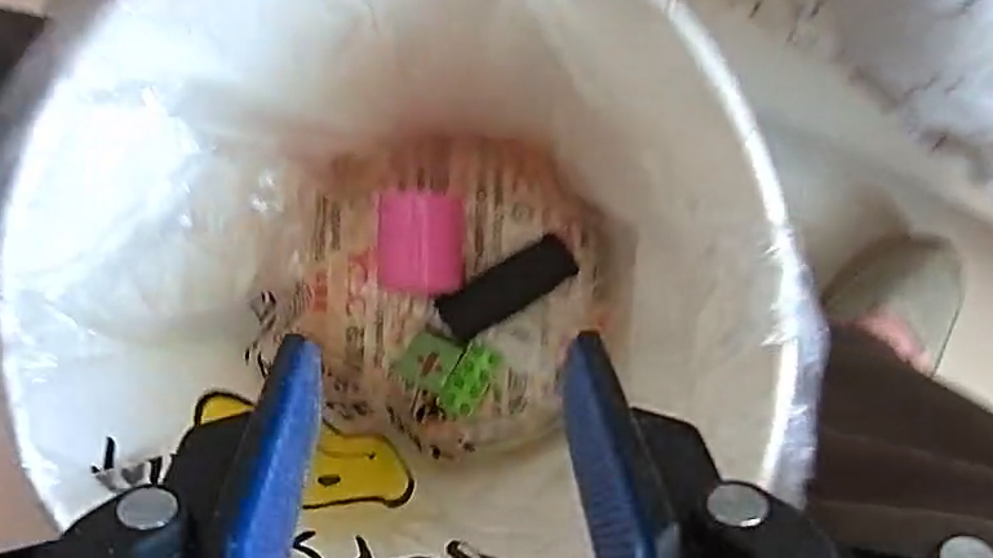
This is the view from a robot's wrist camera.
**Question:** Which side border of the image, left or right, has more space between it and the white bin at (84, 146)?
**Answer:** Right.

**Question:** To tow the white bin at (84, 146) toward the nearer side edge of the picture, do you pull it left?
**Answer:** Yes.

